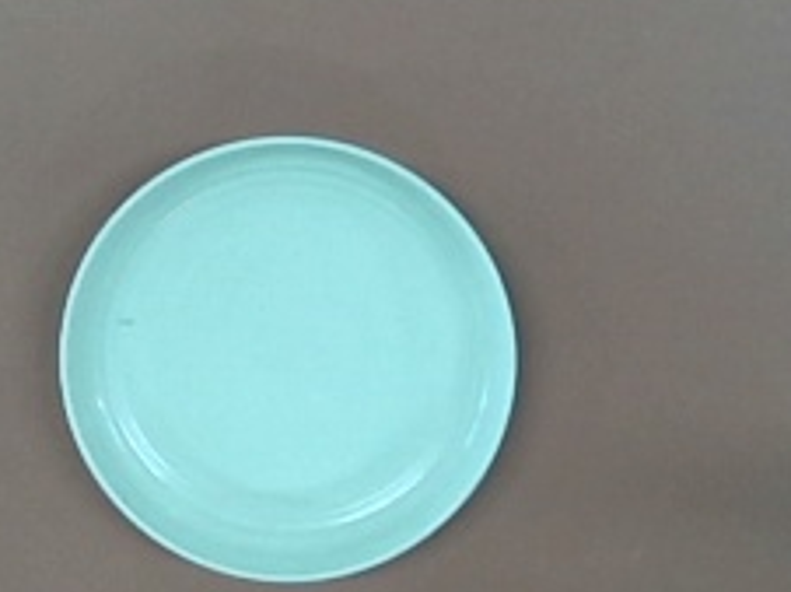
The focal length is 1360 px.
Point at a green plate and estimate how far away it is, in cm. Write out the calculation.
Pixel: (288, 359)
Edges: (61, 360), (516, 360)
Size in pixels = 516 − 61 = 455 px
Real size ≈ 20.0 cm
Depth = focal length × real size ÷ size in pixels = 1360 × 20.0 ÷ 455 = 59.8 cm
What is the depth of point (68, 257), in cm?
61.0
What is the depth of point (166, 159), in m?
0.599
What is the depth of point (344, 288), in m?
0.602
